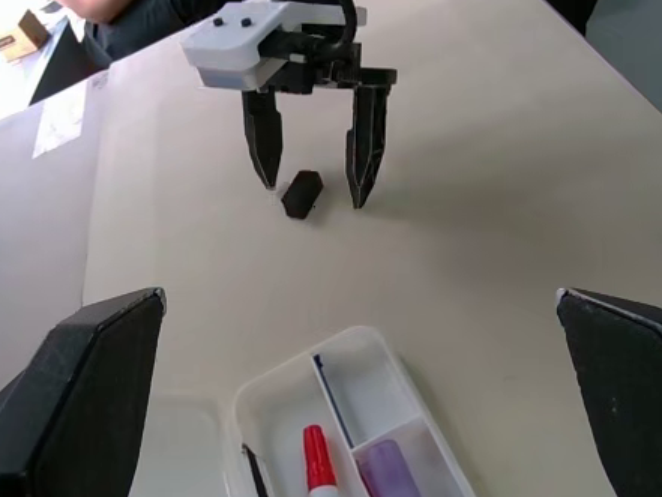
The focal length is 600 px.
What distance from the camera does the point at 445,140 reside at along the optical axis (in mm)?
397

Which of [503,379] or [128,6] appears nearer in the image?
[503,379]

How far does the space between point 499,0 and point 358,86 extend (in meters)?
0.22

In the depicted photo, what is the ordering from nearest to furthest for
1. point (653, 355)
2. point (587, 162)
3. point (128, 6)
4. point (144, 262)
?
point (653, 355) < point (587, 162) < point (144, 262) < point (128, 6)

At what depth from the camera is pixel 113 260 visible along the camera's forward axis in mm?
448

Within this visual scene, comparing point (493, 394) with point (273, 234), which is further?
point (273, 234)

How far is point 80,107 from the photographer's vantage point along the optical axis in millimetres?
649

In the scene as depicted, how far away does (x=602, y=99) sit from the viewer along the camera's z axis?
370mm

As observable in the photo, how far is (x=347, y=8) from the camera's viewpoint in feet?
0.99

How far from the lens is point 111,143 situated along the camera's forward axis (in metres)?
0.57

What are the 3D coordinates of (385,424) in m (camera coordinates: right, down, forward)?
(0.026, 0.084, 0.279)

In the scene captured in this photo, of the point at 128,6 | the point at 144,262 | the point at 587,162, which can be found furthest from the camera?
the point at 128,6

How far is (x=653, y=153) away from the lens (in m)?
0.33

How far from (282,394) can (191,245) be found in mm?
158

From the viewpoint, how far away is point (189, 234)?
17.02 inches

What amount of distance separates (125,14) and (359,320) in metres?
1.05

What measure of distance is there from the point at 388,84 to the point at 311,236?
0.344ft

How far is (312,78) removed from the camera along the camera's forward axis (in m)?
0.32

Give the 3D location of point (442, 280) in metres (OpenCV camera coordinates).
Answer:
(0.060, 0.017, 0.325)

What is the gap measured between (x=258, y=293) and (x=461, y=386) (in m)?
0.14

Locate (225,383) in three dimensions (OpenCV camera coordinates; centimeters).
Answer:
(-6.0, 7.7, 33.2)

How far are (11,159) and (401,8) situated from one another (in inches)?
17.06

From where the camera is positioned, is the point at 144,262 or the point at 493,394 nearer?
the point at 493,394
